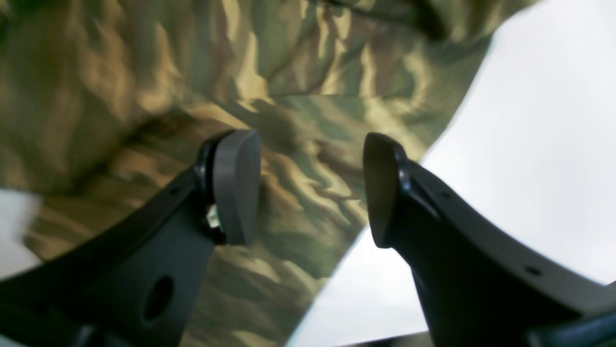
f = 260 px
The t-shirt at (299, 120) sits 0.189 meters from the camera.
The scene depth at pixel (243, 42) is 0.182 meters.
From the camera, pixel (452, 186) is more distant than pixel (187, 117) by 0.028 meters.
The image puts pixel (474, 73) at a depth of 0.206 meters.
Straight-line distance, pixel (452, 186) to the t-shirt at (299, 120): 0.131 meters.
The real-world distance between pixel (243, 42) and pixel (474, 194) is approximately 0.210 meters.
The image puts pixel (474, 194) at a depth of 0.210 meters.
